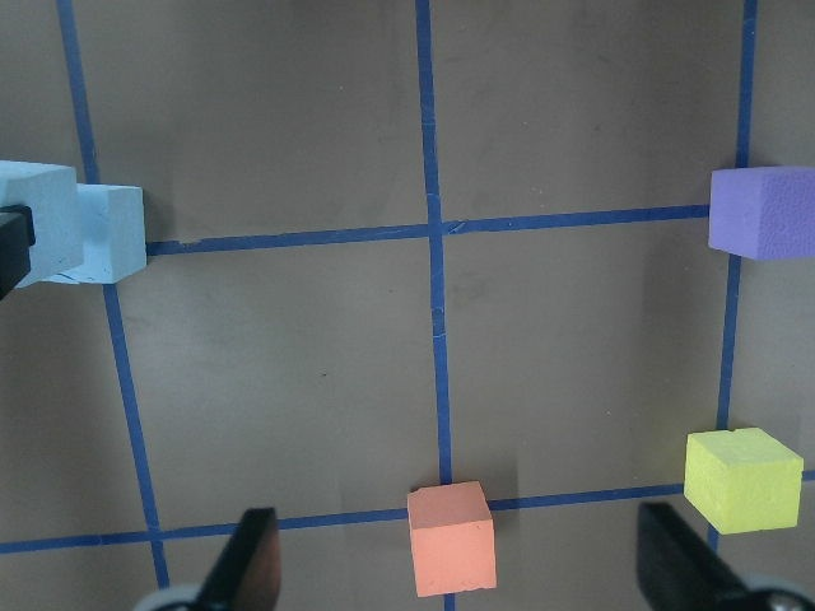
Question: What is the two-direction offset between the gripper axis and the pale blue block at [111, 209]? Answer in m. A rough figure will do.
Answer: Left 0.20 m, up 0.09 m.

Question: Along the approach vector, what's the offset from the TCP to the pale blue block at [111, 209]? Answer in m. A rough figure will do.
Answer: 0.23 m.

